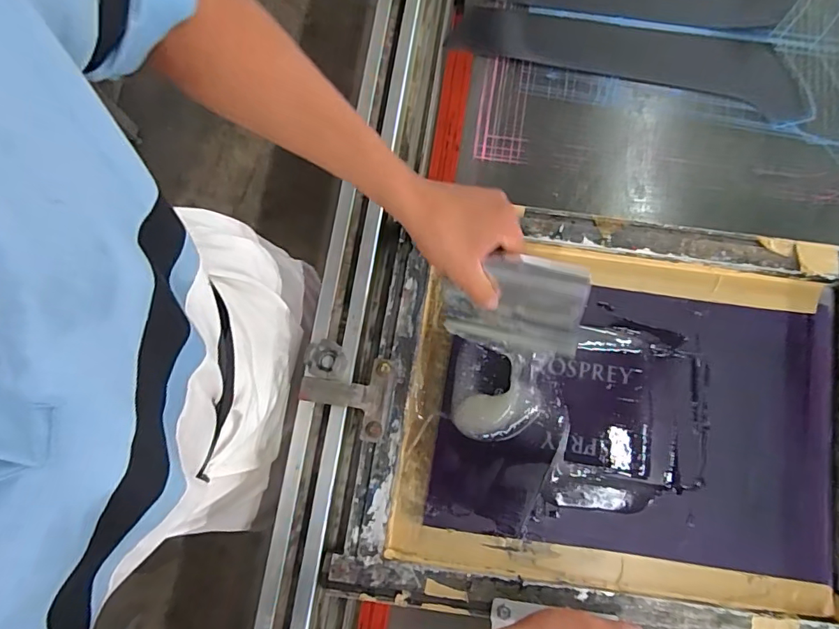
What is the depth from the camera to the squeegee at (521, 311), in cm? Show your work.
Opposite edges: (442, 297), (589, 297)
Actual size parallel to the image plane ~ 14.3 cm
Size in the image = 589 - 442 = 147 px
Focal length ~ 480 px
Distance from the camera = focal length * actual size / size in the image = 480 * 14.3 / 147 = 46.7 cm
